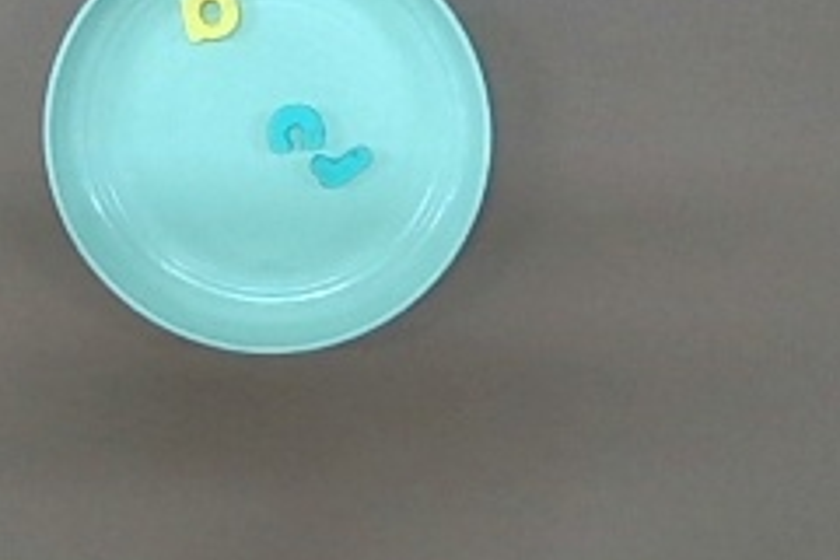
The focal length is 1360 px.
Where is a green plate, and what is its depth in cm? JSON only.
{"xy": [267, 103], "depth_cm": 61.6}
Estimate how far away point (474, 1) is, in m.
0.612
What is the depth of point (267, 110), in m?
0.616
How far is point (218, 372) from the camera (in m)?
0.645
